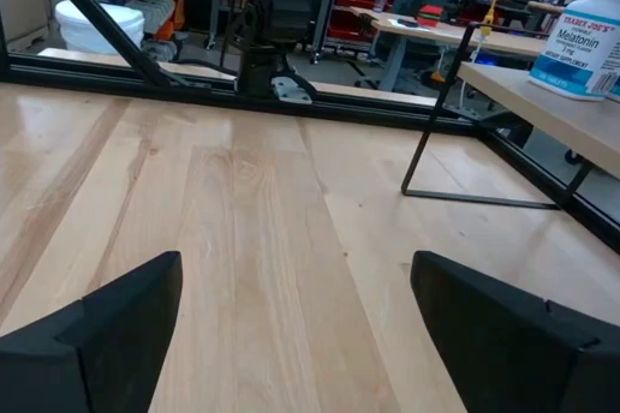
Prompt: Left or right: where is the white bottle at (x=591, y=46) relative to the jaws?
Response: right

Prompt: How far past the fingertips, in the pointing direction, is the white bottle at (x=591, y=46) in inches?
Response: approx. 8.0 inches

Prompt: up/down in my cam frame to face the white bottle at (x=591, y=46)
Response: up

